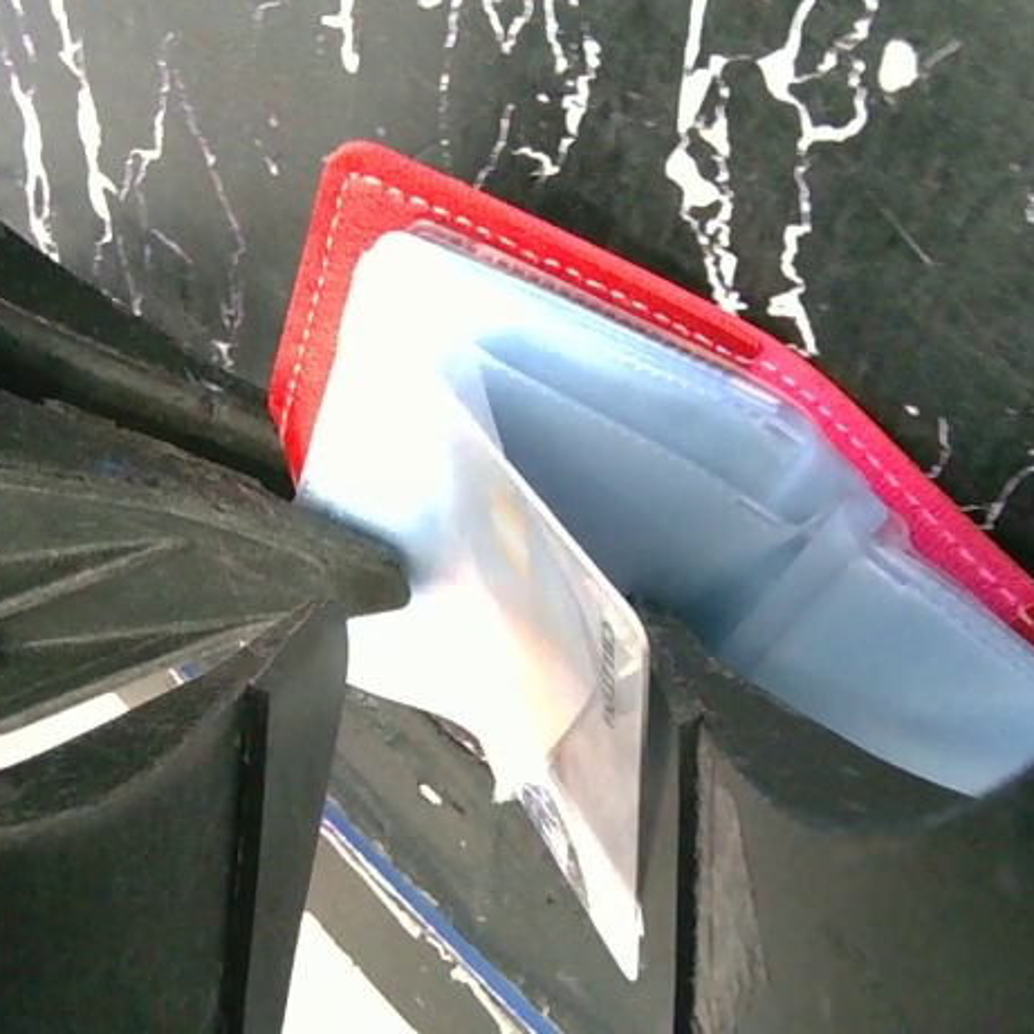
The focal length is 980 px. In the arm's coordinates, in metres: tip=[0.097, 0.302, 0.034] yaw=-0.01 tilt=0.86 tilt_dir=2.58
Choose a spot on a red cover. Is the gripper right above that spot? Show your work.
Red cover: pixel (382, 194)
Where the gripper would land: (476, 619)
Offset right in the image ≈ -0.007 m
Offset up in the image ≈ 0.063 m
Image right, in the arm's axes = (cos(yaw), sin(yaw)) = (cos(-0.01), sin(-0.01)) = (1.000, -0.010)
Image up, in the arm's axes = (-sin(yaw), cos(yaw)) = (0.010, 1.000)
Move = offset right * image right + offset up * image up = -0.007 * (1.000, -0.010) + 0.063 * (0.010, 1.000) = (-0.006, 0.063) m
New position = tip + move = (0.097, 0.302) + (-0.006, 0.063) = (0.091, 0.365) m
Distance to move = sqrt((-0.006)^2 + 0.063^2) = 0.063 m
Lined up (within 0.02 m)? 0.063 >= 0.02, so no
